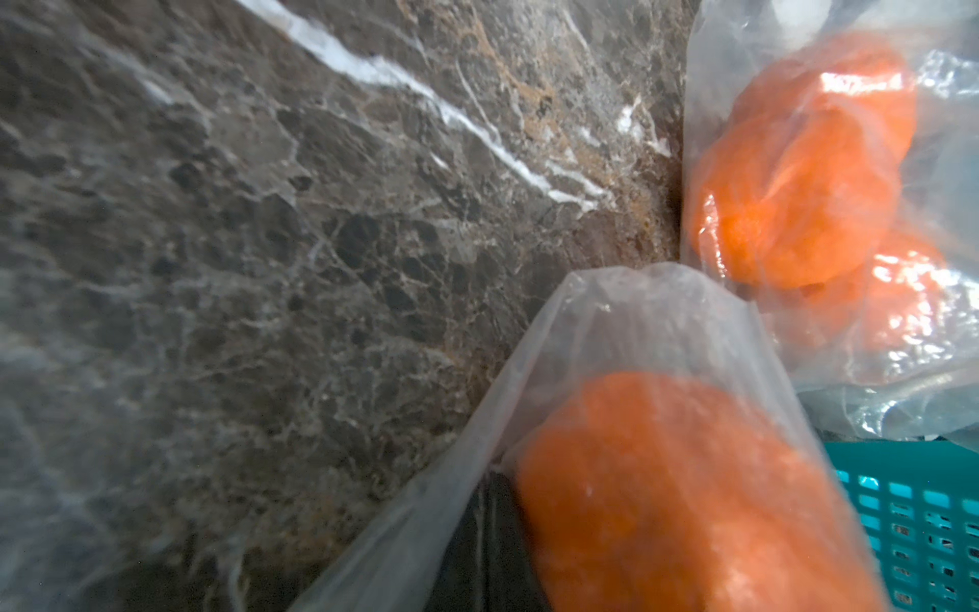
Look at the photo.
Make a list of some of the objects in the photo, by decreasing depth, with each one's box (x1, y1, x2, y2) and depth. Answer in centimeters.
- orange fruit: [684, 109, 900, 289]; 13.1 cm
- orange fruit: [729, 32, 916, 161]; 12.6 cm

